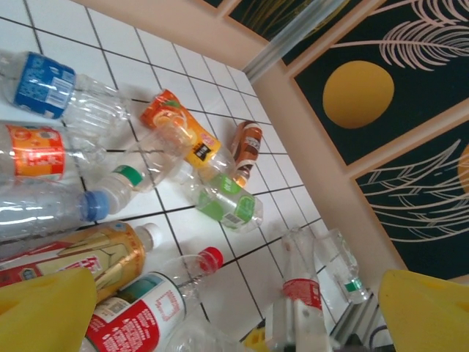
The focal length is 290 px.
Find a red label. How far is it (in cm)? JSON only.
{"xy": [297, 289], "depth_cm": 46.7}
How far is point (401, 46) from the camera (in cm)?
70.0
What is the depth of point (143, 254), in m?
0.284
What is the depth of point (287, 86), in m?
0.879
